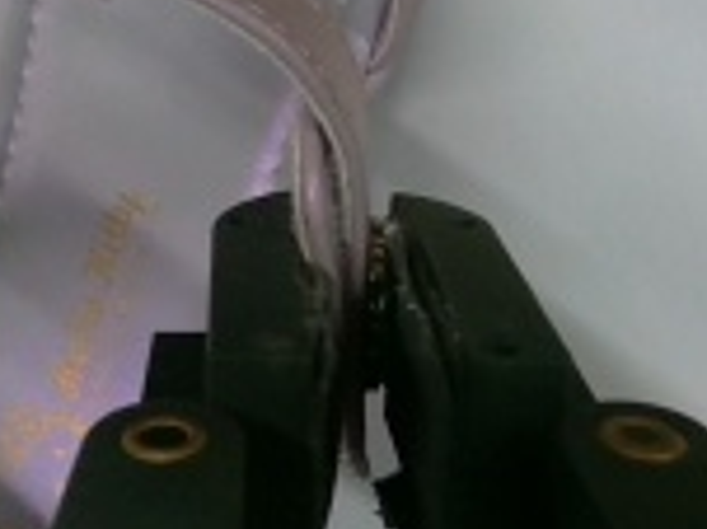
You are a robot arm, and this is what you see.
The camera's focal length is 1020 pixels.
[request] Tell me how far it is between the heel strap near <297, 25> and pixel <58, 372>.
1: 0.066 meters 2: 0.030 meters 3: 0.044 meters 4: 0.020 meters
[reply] 1
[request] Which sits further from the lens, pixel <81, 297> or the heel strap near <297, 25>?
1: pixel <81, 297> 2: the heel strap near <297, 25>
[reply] 1
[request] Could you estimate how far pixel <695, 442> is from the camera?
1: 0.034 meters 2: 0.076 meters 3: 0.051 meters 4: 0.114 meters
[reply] 2
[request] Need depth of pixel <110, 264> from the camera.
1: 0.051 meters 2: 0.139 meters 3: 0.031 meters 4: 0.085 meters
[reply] 2
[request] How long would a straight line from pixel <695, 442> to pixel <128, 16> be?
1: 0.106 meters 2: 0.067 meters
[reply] 1
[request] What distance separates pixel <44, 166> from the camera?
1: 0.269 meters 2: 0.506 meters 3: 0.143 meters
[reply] 3
